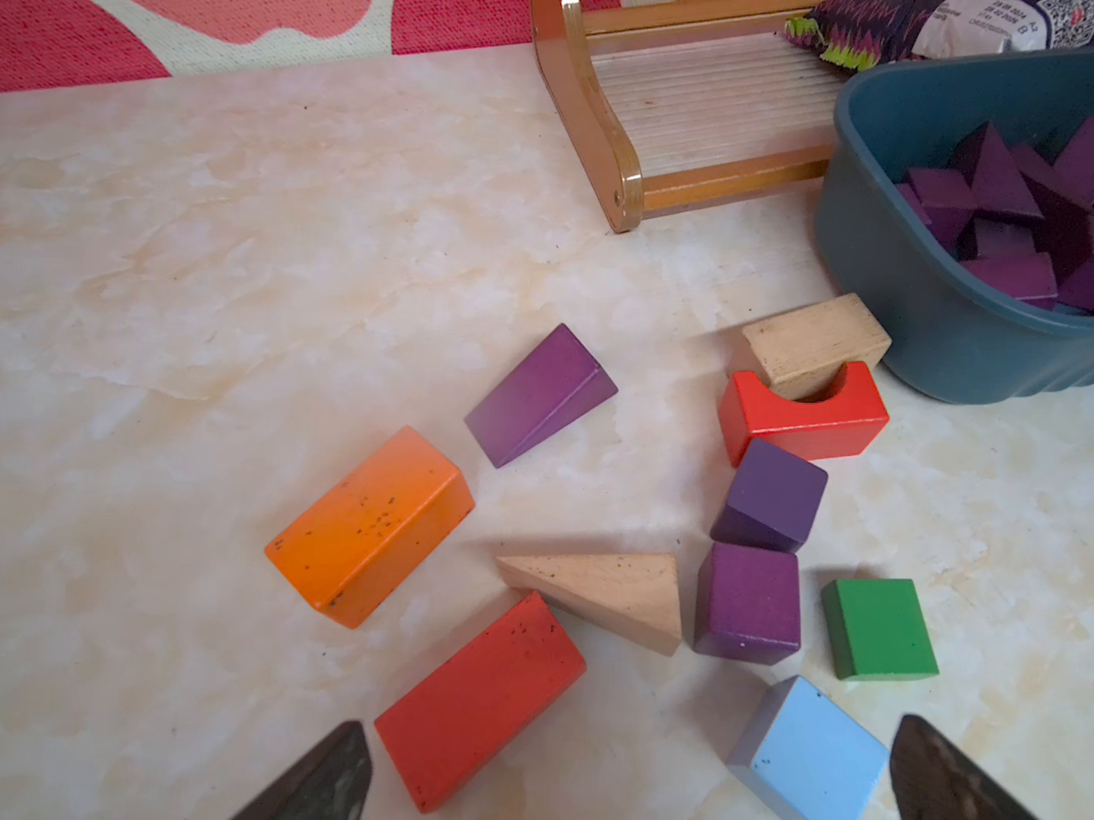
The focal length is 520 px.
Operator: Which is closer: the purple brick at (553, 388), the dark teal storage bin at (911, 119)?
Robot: the purple brick
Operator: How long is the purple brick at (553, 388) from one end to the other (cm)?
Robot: 5.9 centimeters
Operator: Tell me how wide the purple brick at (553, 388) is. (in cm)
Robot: 3.2 centimeters
